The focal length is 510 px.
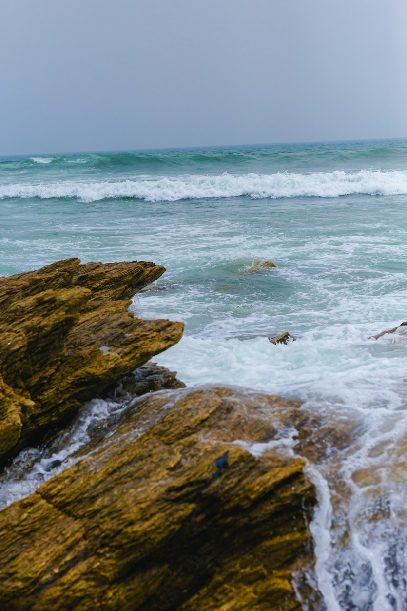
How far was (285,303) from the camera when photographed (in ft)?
34.5

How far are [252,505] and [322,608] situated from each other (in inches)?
29.7

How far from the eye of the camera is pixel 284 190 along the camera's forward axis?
3104cm

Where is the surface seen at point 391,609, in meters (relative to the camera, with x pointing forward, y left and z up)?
(3.32, -1.20, -1.94)

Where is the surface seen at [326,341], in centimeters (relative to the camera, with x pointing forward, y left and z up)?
(771, -186, -54)

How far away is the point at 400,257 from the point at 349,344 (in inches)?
284

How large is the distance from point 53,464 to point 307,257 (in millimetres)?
11037

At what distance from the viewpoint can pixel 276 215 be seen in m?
22.5

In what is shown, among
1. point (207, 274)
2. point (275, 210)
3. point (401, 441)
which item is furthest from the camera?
point (275, 210)

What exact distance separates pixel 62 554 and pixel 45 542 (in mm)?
167

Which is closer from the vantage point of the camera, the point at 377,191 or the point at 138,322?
the point at 138,322

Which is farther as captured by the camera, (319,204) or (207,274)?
(319,204)

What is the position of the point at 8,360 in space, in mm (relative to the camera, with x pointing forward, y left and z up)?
(4735, 1823, -509)

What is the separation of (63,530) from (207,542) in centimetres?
94

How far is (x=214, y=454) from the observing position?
3649 millimetres

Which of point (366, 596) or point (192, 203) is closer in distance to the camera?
point (366, 596)

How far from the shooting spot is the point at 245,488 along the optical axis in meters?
3.47

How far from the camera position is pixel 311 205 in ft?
84.4

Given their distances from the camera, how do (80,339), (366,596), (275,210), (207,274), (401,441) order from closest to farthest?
(366,596)
(401,441)
(80,339)
(207,274)
(275,210)

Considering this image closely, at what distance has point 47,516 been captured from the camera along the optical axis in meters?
3.46

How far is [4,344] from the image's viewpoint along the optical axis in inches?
189

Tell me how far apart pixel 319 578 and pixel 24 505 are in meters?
2.06

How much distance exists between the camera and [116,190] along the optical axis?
32.2m
